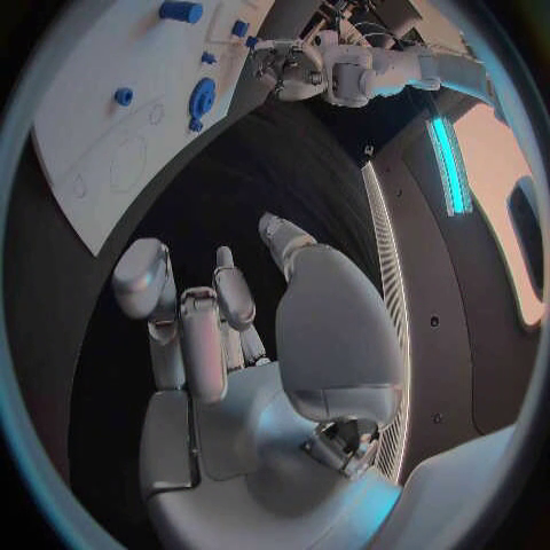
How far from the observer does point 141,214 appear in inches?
8.29

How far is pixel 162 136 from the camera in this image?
0.512ft

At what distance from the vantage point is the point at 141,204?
0.653 ft

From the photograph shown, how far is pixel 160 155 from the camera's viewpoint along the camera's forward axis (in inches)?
7.00

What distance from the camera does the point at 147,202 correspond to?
0.214 m

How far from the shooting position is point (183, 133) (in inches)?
7.96

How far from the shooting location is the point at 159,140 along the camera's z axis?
156mm

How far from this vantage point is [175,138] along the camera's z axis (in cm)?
18.9

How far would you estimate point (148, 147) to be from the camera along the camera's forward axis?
0.141 metres
